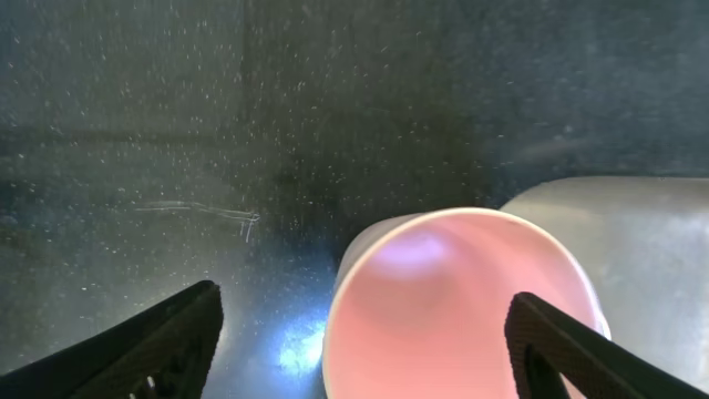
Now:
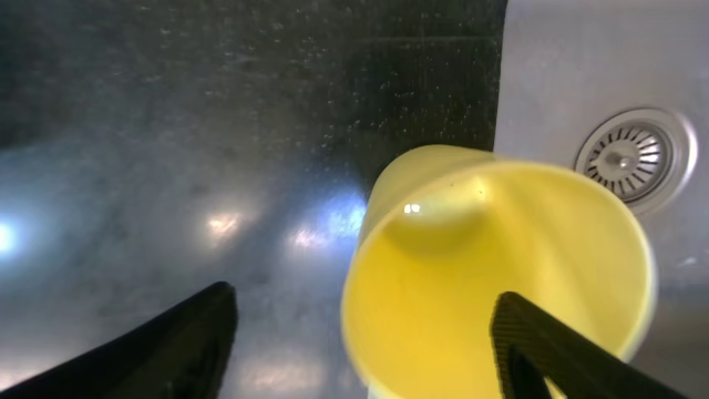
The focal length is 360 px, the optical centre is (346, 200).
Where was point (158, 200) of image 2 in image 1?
out of view
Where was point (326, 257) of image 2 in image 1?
out of view
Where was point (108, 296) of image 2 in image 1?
out of view
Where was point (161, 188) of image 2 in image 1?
out of view
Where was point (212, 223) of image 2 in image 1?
out of view
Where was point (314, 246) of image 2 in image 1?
out of view
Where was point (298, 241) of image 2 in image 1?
out of view
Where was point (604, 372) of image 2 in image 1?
on the gripper
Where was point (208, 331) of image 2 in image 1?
on the gripper
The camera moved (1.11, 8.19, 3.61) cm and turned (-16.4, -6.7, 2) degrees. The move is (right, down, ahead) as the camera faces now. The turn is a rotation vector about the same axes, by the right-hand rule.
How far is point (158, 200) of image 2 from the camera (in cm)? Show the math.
Match in image 1: out of view, so can't triangulate
Depth ≈ 17.1 cm
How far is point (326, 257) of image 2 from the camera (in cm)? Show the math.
Match in image 1: out of view, so can't triangulate
Depth ≈ 18.2 cm
